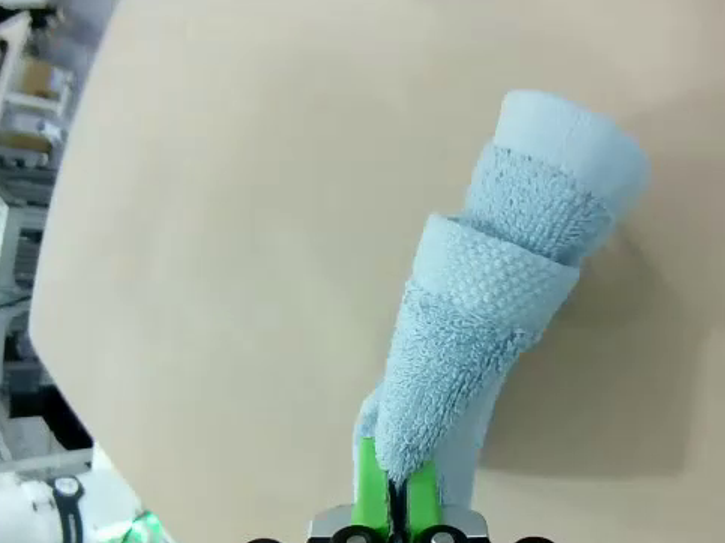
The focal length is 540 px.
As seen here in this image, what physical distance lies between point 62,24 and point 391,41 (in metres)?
4.322

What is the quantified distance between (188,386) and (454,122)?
33.1 centimetres

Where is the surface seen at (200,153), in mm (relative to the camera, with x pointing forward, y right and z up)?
(500, -157, 115)

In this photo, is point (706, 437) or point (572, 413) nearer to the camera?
point (706, 437)

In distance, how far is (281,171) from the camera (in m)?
0.425

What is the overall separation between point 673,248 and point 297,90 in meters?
0.307

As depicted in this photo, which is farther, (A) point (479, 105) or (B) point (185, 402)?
(B) point (185, 402)

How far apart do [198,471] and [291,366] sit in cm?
16.3

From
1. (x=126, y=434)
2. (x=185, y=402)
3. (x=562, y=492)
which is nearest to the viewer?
(x=562, y=492)

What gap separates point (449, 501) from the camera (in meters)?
0.134

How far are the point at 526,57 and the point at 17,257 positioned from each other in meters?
1.687

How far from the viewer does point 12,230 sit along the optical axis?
4.707 ft

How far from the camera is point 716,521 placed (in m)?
0.212

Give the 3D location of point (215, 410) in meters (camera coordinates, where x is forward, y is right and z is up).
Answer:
(0.451, -0.130, -0.119)

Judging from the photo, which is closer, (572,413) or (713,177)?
(713,177)

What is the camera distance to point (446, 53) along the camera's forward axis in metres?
0.339

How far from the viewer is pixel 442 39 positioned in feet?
1.124

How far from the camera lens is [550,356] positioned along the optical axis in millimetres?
280

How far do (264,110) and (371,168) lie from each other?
0.137 metres

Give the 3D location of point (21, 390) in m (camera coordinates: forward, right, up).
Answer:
(1.591, -1.192, -0.384)

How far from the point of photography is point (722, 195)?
0.229m

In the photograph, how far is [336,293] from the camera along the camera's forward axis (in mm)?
377

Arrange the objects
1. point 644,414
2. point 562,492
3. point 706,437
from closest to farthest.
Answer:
point 706,437
point 644,414
point 562,492
